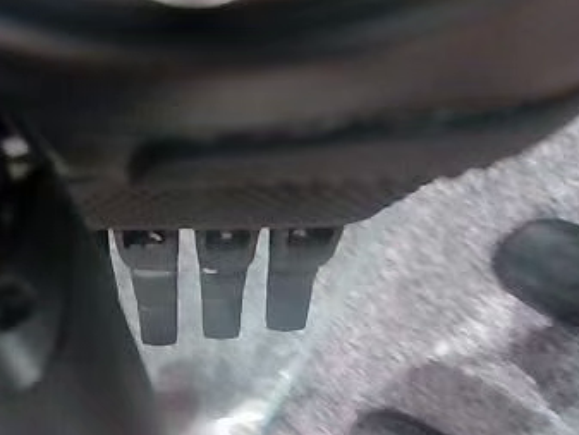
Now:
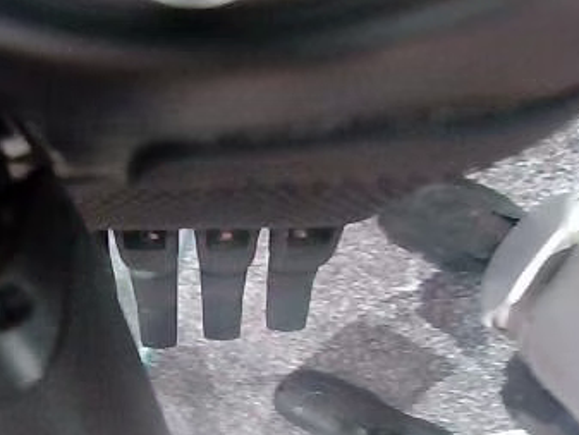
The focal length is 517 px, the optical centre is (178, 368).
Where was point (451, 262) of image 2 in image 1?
[565, 316]
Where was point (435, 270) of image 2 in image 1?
[547, 324]
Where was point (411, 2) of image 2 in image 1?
on the gripper
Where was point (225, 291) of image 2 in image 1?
on the gripper
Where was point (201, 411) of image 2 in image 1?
out of view
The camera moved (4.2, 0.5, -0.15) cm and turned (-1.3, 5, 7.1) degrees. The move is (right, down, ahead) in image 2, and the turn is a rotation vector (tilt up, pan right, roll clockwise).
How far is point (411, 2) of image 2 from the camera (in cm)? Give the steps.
Match in image 1: it moves with the camera, so can't triangulate
Depth: about 4.0 cm
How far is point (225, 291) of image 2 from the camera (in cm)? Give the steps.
Match in image 1: it moves with the camera, so can't triangulate
Depth: about 15.2 cm
